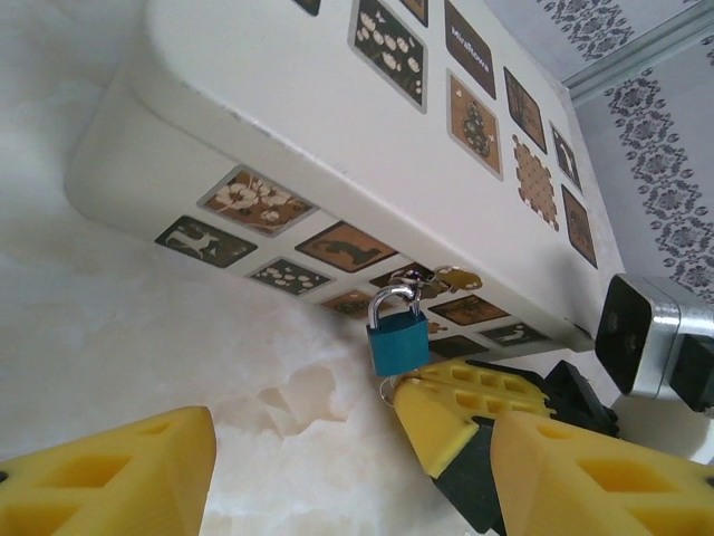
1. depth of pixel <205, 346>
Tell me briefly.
Seen from the camera, pixel <205, 346> lies at a depth of 165 mm.
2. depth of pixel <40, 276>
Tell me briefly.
Seen from the camera, pixel <40, 276> lies at a depth of 135 mm.
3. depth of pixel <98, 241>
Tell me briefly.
Seen from the camera, pixel <98, 241> lies at a depth of 149 mm.
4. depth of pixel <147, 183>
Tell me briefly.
Seen from the camera, pixel <147, 183> lies at a depth of 130 mm.
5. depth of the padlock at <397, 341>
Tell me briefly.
Seen from the camera, the padlock at <397, 341> lies at a depth of 177 mm.
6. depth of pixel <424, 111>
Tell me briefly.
Seen from the camera, pixel <424, 111> lies at a depth of 157 mm.
